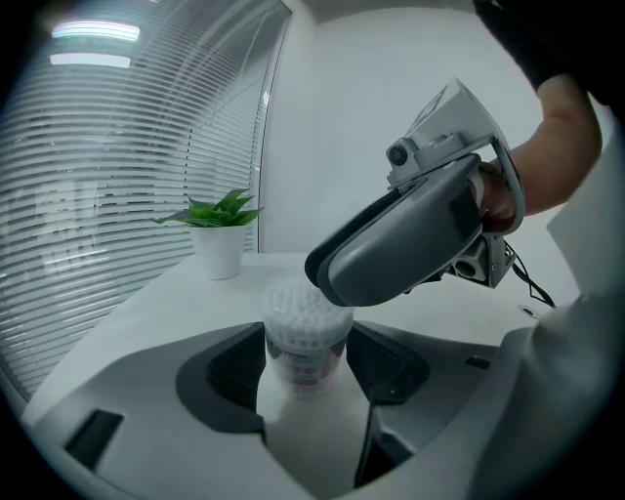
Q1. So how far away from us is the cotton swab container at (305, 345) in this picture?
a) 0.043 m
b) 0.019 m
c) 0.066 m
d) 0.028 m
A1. c) 0.066 m

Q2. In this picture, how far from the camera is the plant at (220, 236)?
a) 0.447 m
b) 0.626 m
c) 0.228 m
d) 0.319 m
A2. c) 0.228 m

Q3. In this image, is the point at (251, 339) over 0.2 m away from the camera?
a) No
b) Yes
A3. a) No

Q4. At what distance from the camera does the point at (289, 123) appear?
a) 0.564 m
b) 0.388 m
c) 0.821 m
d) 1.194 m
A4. a) 0.564 m

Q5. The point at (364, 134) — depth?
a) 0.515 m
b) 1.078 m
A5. a) 0.515 m

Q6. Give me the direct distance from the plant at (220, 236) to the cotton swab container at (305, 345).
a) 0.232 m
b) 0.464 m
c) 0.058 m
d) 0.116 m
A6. a) 0.232 m

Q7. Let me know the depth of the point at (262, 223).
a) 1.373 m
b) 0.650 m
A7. b) 0.650 m

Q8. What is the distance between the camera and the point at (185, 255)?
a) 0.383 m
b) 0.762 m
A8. a) 0.383 m

